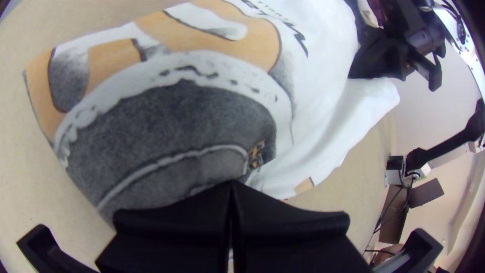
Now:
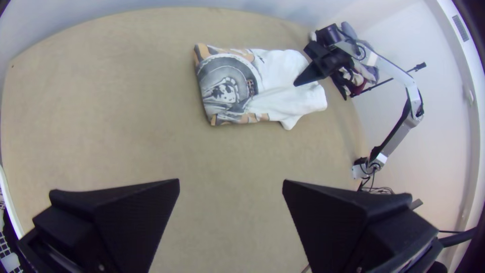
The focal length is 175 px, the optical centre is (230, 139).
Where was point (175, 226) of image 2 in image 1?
out of view
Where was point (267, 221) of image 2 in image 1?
out of view
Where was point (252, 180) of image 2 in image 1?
out of view
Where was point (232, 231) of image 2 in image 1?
out of view
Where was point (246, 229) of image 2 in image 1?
out of view
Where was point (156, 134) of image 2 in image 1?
out of view
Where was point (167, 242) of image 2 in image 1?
out of view
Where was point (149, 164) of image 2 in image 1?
out of view
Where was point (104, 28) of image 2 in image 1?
out of view
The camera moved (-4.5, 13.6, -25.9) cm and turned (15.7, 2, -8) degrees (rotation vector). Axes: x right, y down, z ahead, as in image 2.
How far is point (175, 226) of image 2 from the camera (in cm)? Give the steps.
Match in image 1: out of view, so can't triangulate
Depth ≈ 23.9 cm
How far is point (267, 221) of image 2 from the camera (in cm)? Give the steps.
Match in image 1: out of view, so can't triangulate
Depth ≈ 31.8 cm
